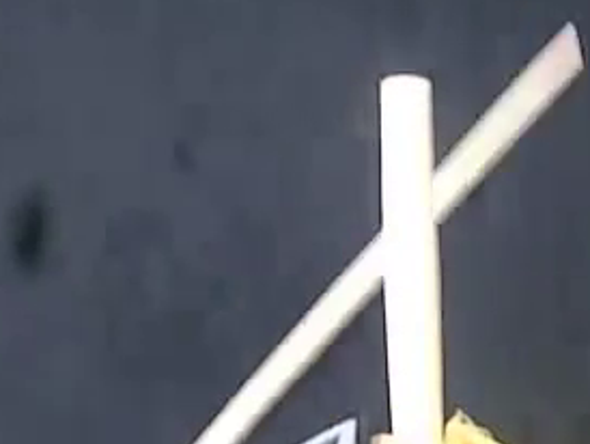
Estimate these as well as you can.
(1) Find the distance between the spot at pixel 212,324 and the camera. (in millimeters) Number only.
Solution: 346
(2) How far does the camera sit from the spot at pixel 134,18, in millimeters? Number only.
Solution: 422
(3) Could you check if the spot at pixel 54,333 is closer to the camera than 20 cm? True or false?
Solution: False
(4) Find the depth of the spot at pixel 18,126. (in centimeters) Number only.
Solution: 41.7
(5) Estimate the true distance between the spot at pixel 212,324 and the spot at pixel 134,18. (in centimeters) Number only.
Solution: 14.5
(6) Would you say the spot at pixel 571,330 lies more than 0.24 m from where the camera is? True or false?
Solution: True
